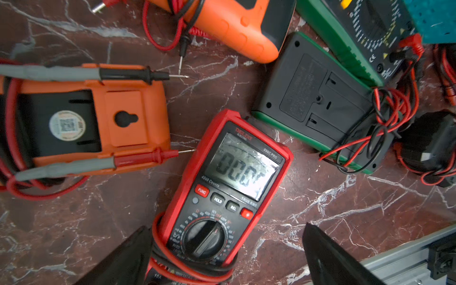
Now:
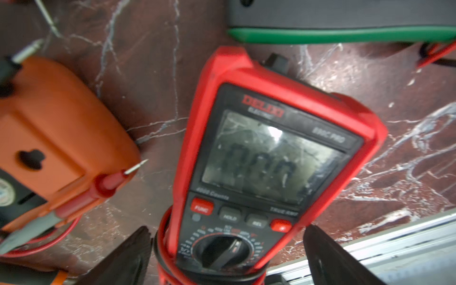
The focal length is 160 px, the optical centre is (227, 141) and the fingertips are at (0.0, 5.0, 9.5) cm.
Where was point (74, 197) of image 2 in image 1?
[138, 153]
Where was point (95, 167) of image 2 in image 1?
[159, 141]
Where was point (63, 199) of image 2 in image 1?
[128, 152]
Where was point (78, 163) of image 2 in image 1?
[149, 135]
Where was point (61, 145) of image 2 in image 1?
[151, 120]
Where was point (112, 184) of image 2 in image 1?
[168, 154]
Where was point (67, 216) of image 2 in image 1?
[119, 166]
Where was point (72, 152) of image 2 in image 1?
[153, 126]
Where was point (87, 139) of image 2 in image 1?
[162, 124]
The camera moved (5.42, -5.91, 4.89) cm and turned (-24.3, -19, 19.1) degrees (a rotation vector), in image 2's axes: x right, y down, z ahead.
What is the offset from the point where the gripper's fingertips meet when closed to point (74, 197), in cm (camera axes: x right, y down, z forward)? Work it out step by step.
Match in image 1: (138, 153)
Lens distortion: small
With the camera's turn undone = (138, 153) rotated by (24.3, 19, -19.1) degrees = (194, 105)
Disparity in x = 194 - 74 = 120 px
Pixels from centre = 194 - 227 = -33 px
Depth = (focal length * move right - pixels from centre * move ahead) / disparity = (160 * 5.42 - (-33) * 4.89) / 120 = (867.2 - (-161.37)) / 120 = 1028.57 / 120 = 8.6 cm
Right of the camera: about -8.2 cm
Down from the camera: about 2.8 cm
From the fingertips = (right, down, depth) - fingertips = (-8.2, 2.8, 8.6) - (0.0, 5.0, 9.5) = (-8.2, -2.2, -0.9) cm
Between the fingers? no
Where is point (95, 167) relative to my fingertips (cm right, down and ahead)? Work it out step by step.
Match in image 1: (159, 141)
Lens distortion: small
With the camera's turn undone = (159, 141) rotated by (24.3, 19, -19.1) degrees = (205, 87)
Disparity in x = 205 - 95 = 110 px
Pixels from centre = 205 - 227 = -22 px
Depth = (focal length * move right - pixels from centre * move ahead) / disparity = (160 * 5.42 - (-22) * 4.89) / 110 = (867.2 - (-107.58)) / 110 = 974.78 / 110 = 8.9 cm
Right of the camera = (x - centre x) * depth / focal length = (95 - 227) * 8.9 / 160 = -7.3 cm
Down from the camera = (y - centre y) * depth / focal length = (167 - 141) * 8.9 / 160 = 1.4 cm
From the fingertips = (right, down, depth) - fingertips = (-7.3, 1.4, 8.9) - (0.0, 5.0, 9.5) = (-7.3, -3.6, -0.6) cm
Between the fingers? no
